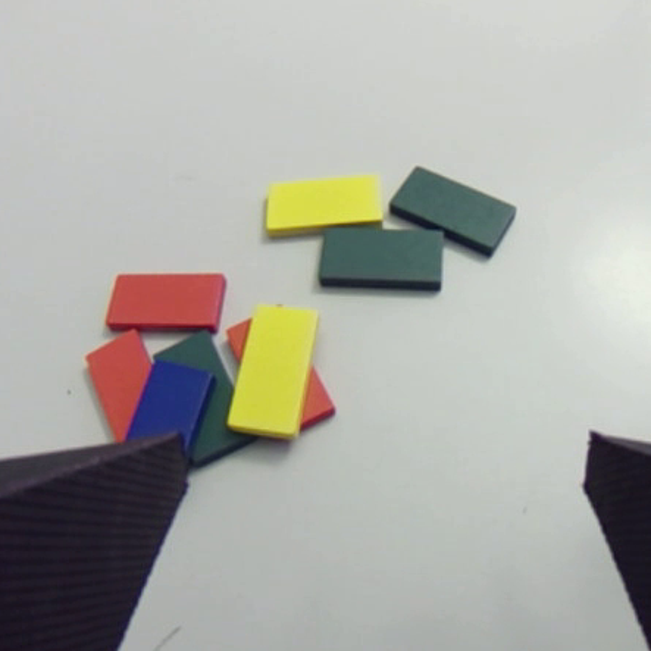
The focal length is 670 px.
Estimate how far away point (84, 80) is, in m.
0.302
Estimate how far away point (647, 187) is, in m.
0.246
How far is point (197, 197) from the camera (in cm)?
25.6
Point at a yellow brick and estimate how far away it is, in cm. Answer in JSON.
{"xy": [322, 204], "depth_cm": 24.2}
